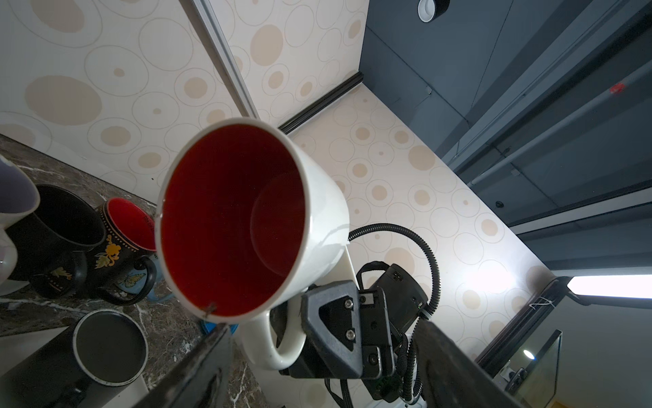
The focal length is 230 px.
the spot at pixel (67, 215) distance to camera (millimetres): 306
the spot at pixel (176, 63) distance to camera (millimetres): 532
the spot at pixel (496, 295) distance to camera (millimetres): 754
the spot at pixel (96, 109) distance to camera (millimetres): 498
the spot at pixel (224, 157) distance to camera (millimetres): 131
